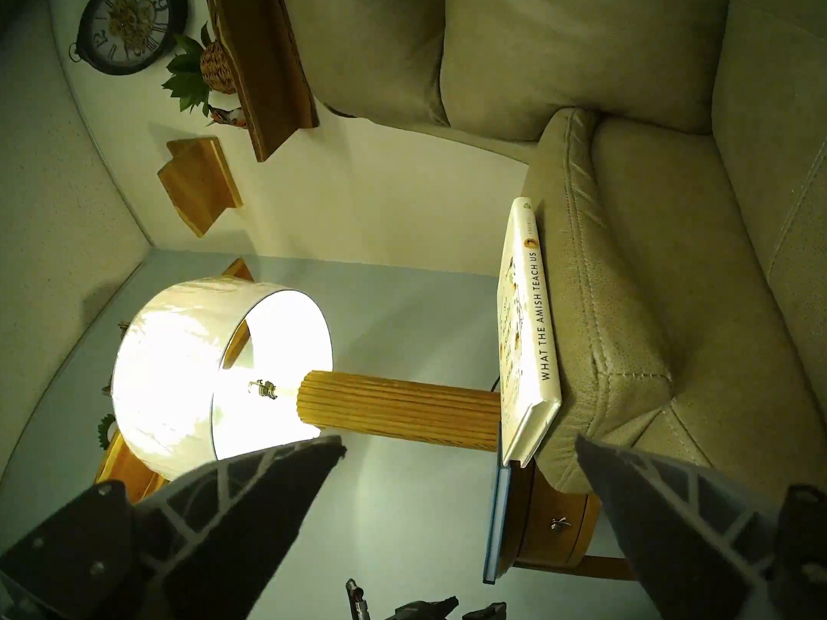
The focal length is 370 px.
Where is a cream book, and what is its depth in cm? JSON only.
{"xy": [529, 364], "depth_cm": 22.4}
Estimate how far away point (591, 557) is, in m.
0.575
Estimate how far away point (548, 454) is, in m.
0.272
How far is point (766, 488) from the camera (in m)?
0.155
